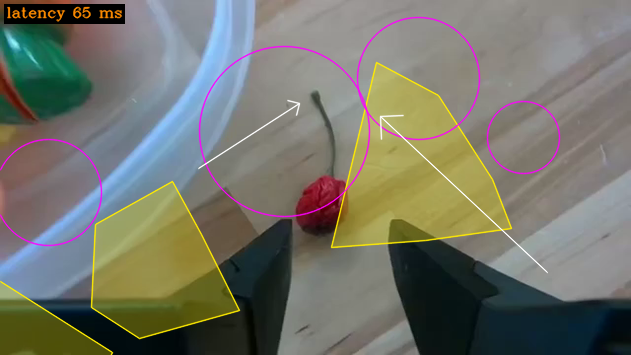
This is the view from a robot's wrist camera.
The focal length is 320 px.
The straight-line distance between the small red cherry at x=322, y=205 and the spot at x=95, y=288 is 9.7 centimeters.
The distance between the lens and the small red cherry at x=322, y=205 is 11.7 centimeters.
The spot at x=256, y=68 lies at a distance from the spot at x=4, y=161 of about 10.1 centimeters.
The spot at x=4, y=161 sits 11.9 centimeters from the camera.
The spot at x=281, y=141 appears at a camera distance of 12.9 centimeters.
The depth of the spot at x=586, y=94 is 13.9 centimeters.
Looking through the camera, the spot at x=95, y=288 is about 12.5 centimeters away.
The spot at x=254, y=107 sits 12.7 centimeters from the camera.
